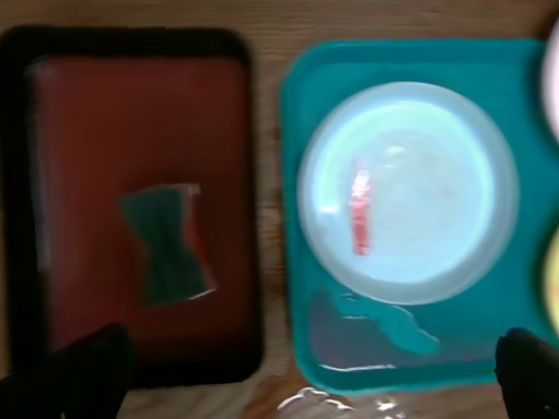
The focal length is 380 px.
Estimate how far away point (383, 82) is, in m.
0.335
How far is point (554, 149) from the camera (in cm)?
35.6
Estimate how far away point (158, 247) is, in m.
0.293
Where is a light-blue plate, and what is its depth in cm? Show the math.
Location: (409, 191)
Edges: (297, 193), (518, 193)
Apparent span = 518 - 297 = 221 px
True span: about 20.6 cm
Depth = focal length * true span / apparent span = 380 * 20.6 / 221 = 35.4 cm
